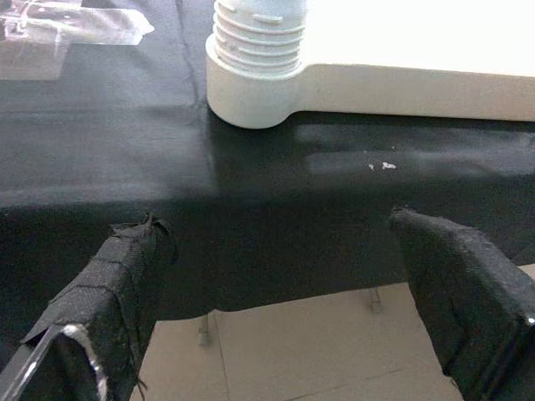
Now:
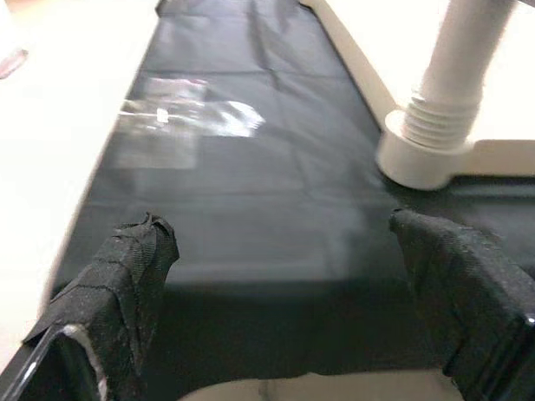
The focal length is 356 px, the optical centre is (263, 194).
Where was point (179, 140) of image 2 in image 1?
[43, 48]
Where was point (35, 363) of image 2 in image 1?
on the gripper
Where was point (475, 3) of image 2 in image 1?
out of view
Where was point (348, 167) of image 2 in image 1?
hidden
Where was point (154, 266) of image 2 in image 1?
on the gripper
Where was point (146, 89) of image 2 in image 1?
out of view
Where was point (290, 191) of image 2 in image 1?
[172, 104]
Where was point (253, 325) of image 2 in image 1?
hidden
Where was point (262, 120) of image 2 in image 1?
[150, 28]
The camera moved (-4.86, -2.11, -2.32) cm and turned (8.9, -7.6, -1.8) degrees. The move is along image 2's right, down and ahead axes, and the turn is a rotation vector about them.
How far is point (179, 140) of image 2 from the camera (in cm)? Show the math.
In image 1: (43, 48)
Lens distortion: small
Corrected for the turn = (43, 48) rotated by (-8.9, 7.6, 1.8) degrees = (115, 111)
Parallax in x = 115 - 179 = -64 px
Pixels from centre = 115 - 263 = -148 px
Depth = (focal length * move right - pixels from centre * move ahead) / parallax = (356 * (-4.86) - (-148) * (-2.32)) / (-64) = (-1730.16 - 343.36) / (-64) = -2073.52 / (-64) = 32.4 cm
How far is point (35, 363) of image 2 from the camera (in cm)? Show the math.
In image 1: it moves with the camera, so can't triangulate
Estimated depth ≈ 5.3 cm
